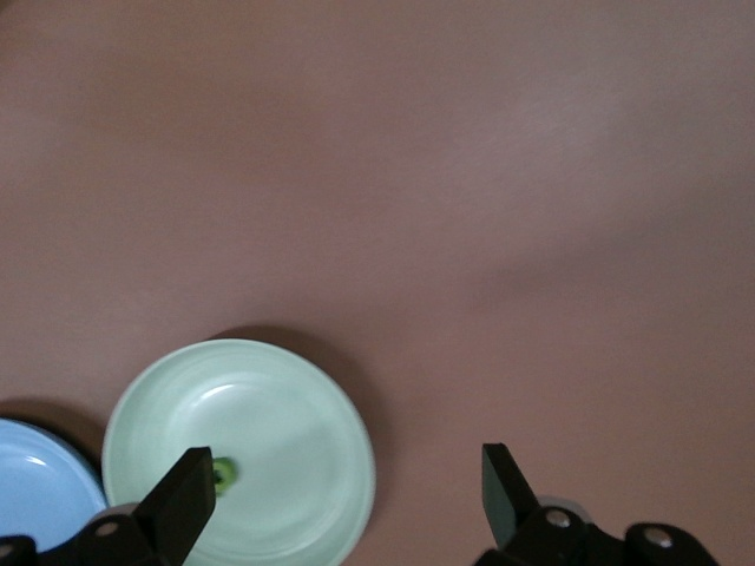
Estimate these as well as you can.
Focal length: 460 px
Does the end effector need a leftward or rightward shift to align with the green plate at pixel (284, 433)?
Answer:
left
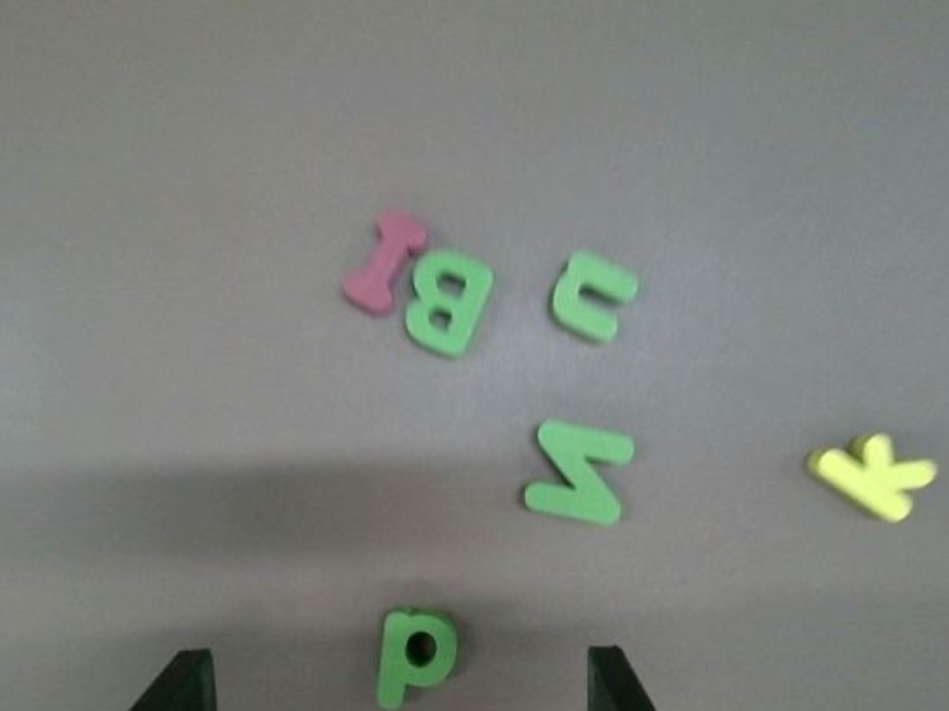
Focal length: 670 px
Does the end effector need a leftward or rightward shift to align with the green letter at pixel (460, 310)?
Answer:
right
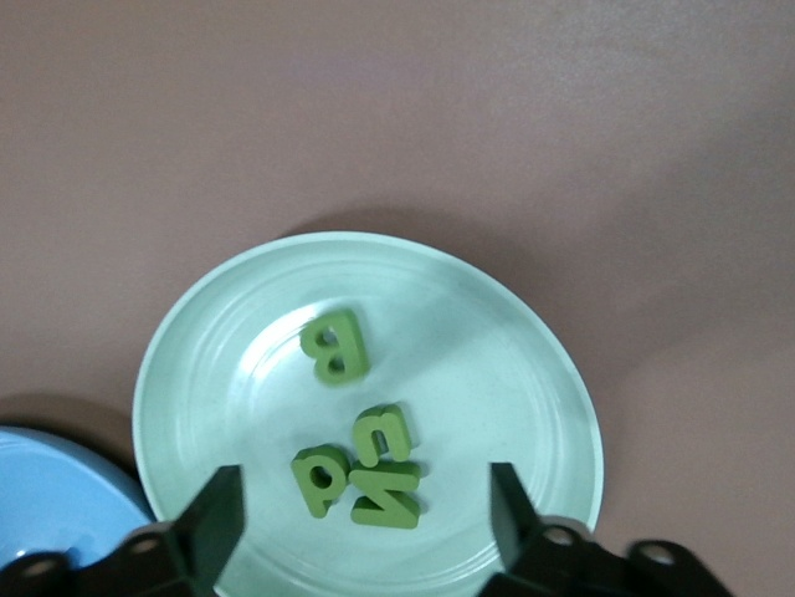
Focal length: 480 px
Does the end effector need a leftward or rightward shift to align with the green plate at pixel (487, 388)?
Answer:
right
